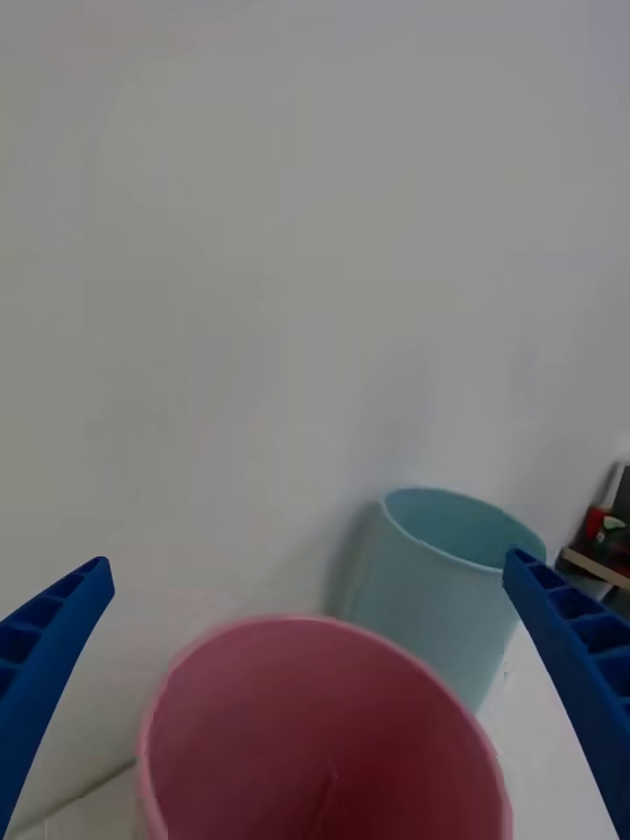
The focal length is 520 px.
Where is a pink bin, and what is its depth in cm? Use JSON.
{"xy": [288, 727], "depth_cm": 31.5}
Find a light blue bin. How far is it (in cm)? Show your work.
Position in the image: (433, 575)
Edge pixels: (360, 555), (515, 621)
Size in the image = √((515 - 360)² + (621 - 555)²) = 168 px
Actual size ≈ 15.5 cm
Depth = focal length · actual size / size in the image = 520 · 15.5 / 168 = 48.0 cm
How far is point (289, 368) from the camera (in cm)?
38.8
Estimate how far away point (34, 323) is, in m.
0.252
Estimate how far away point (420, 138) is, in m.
0.403
